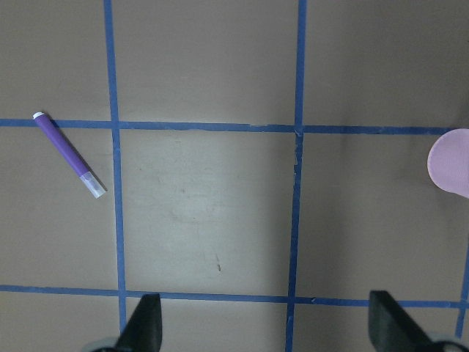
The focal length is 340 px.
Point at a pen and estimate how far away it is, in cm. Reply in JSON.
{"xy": [41, 119], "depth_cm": 44.0}
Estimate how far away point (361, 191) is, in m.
0.45
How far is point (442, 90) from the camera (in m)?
0.43
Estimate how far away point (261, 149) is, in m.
0.45
